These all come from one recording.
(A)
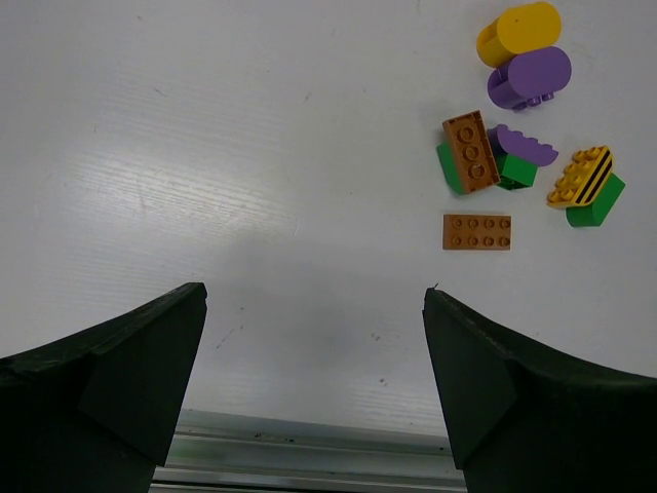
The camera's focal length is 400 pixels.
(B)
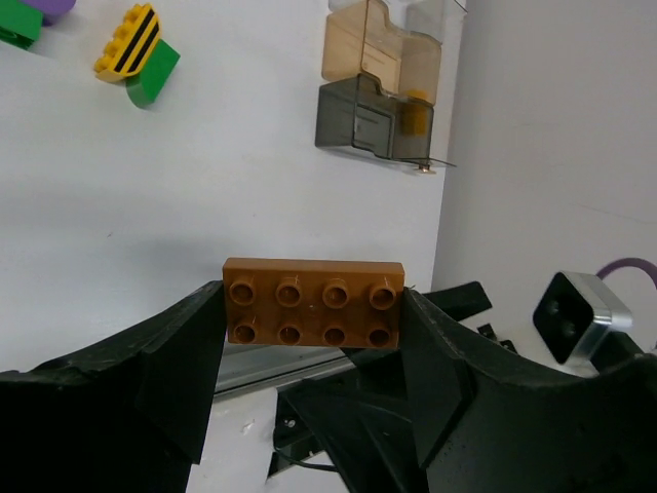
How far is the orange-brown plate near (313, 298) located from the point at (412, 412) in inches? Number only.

1.9

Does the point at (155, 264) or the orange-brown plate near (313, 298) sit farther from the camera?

point at (155, 264)

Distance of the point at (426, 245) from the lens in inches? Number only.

27.5

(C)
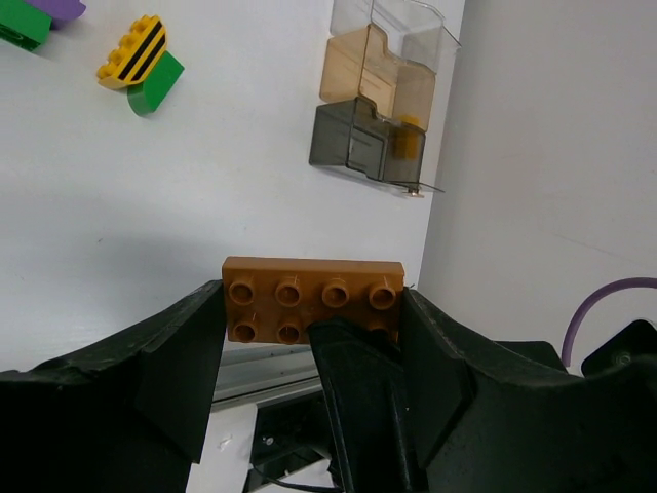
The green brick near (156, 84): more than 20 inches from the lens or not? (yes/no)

No.

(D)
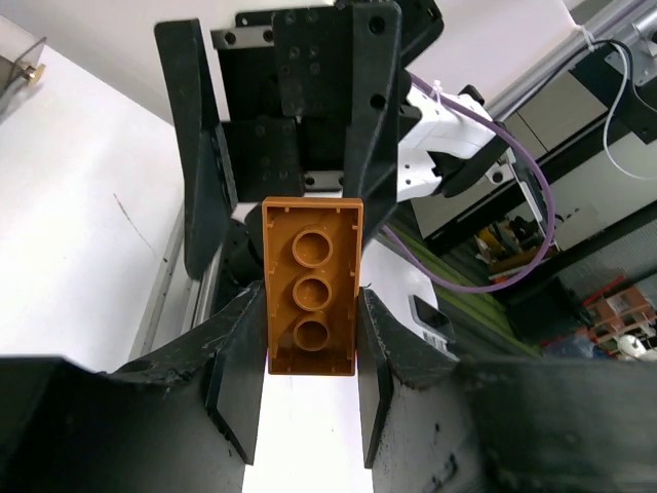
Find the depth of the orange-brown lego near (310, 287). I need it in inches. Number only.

5.4

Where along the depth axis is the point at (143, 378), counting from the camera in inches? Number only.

2.4

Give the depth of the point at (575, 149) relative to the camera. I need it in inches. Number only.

119.1

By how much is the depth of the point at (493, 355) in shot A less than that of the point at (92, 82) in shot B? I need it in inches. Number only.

8.9

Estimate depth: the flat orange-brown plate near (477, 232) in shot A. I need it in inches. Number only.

14.3

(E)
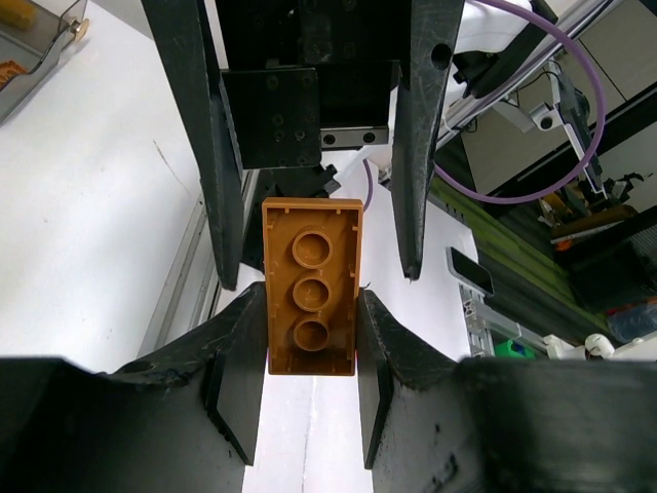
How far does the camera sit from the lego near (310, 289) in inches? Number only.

5.4

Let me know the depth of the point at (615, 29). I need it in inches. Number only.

113.3

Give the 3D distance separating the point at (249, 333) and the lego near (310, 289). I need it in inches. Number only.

1.4

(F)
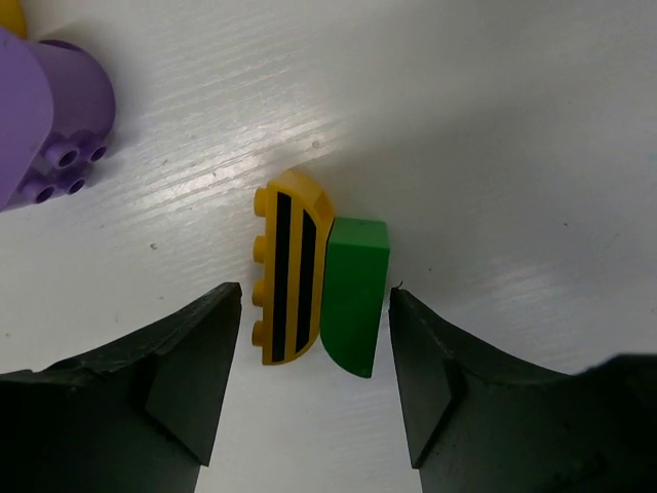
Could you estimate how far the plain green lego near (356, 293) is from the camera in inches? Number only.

4.9

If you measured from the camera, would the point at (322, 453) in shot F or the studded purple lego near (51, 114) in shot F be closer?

studded purple lego near (51, 114) in shot F

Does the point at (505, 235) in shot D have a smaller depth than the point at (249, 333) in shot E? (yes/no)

No.

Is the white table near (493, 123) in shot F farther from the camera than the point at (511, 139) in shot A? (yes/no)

No.

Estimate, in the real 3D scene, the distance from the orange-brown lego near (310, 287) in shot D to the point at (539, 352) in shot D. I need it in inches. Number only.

184.8

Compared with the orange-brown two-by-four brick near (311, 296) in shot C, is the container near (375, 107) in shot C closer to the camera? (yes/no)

No.

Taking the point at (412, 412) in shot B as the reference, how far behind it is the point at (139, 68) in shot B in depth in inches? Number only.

7.2

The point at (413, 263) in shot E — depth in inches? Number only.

5.8

